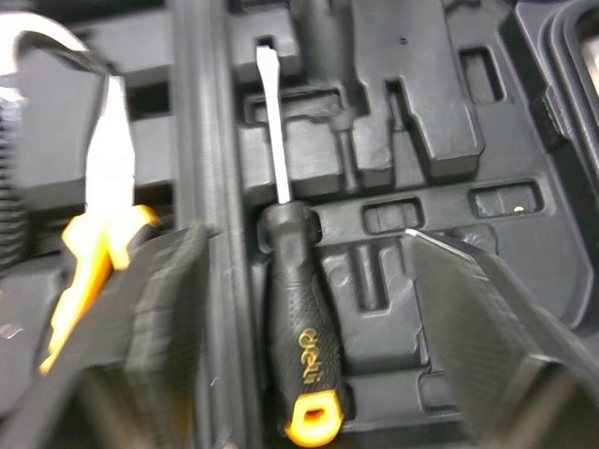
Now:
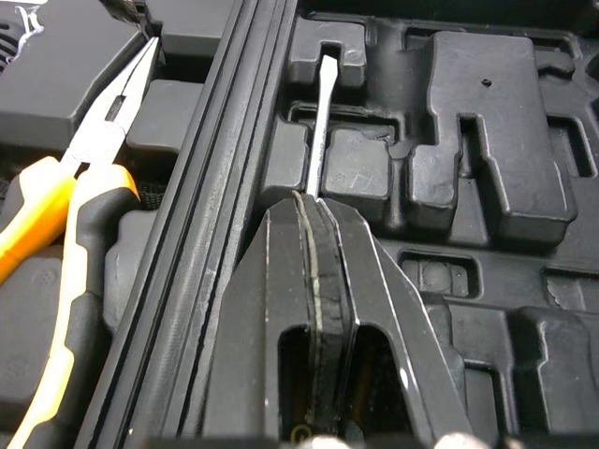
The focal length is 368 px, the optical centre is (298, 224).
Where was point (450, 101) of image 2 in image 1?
[375, 68]
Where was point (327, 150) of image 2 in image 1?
[285, 143]
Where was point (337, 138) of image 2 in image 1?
[291, 133]
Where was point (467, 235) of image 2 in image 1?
[408, 180]
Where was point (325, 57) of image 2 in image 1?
[261, 51]
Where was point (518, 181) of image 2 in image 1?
[437, 129]
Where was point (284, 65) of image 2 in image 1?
[230, 74]
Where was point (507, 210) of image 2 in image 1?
[433, 157]
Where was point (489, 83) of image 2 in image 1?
[404, 41]
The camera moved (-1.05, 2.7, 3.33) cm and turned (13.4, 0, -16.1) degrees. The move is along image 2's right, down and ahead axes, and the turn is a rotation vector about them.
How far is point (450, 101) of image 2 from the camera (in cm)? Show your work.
In image 1: (375, 68)
Lens distortion: small
Corrected for the turn = (375, 68) rotated by (-13.4, 0, 16.1) degrees = (397, 186)
Shift in y = 186 − 101 = 85 px
Pixels from centre = 186 − 224 = -38 px
Depth = (focal length × move down − pixels from centre × move ahead) ÷ shift = (368 × 2.7 − (-38) × 3.33) ÷ 85 = (993.6 − (-126.54)) ÷ 85 = 1120.14 ÷ 85 = 13.2 cm
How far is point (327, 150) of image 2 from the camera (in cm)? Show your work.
In image 1: (285, 143)
Lens distortion: small
Corrected for the turn = (285, 143) rotated by (-13.4, 0, 16.1) degrees = (296, 229)
Shift in y = 229 − 150 = 79 px
Pixels from centre = 229 − 224 = 5 px
Depth = (focal length × move down − pixels from centre × move ahead) ÷ shift = (368 × 2.7 − 5 × 3.33) ÷ 79 = (993.6 − 16.65) ÷ 79 = 976.95 ÷ 79 = 12.4 cm
